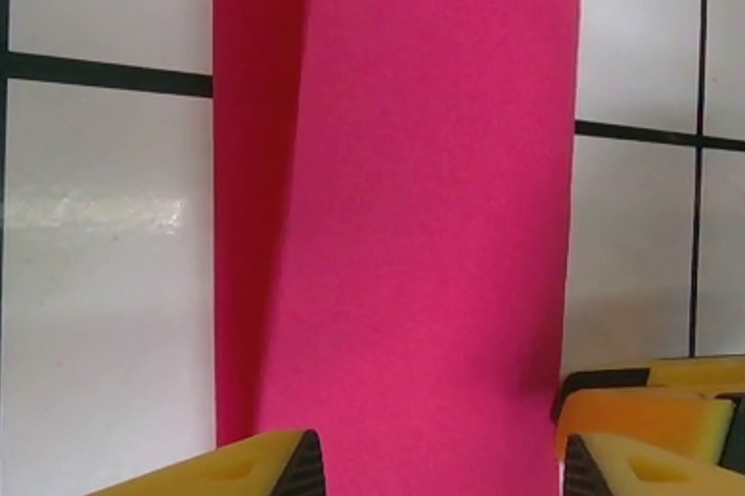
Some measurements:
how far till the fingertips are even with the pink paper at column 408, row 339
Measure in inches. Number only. 2.4
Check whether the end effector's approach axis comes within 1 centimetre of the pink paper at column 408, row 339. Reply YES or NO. NO
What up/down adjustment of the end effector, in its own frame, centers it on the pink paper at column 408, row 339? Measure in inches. down: 1.1
